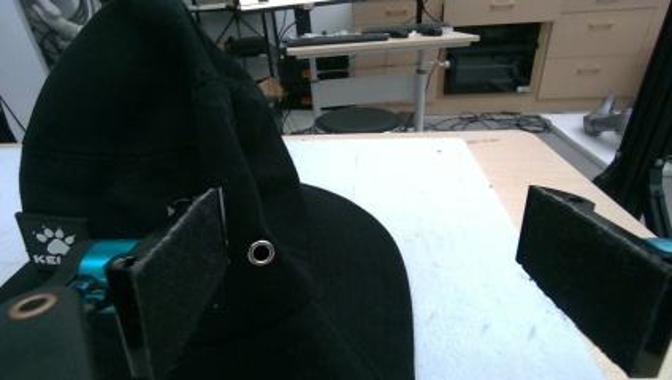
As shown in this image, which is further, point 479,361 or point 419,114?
point 419,114

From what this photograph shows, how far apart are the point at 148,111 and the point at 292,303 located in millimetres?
105

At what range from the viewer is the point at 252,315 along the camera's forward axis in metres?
0.126

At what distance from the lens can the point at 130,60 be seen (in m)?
0.147

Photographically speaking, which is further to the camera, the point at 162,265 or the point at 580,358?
the point at 580,358

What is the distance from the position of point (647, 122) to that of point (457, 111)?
5.837ft

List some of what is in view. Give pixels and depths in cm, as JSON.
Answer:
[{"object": "hat", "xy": [157, 149], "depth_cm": 15.4}]

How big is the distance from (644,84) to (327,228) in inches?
42.50

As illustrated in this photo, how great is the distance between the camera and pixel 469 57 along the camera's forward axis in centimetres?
245.6

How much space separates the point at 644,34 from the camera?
2.212 metres

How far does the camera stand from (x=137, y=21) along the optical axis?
14.5 cm

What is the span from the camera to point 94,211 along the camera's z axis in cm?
15.3

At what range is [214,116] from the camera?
11.9cm

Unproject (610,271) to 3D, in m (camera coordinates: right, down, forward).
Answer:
(0.055, 0.017, 0.069)

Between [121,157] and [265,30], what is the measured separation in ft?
10.154

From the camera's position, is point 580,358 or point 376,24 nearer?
point 580,358

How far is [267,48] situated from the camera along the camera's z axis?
296.0 cm

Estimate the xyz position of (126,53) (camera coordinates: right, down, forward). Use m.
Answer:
(-0.090, -0.059, 0.146)
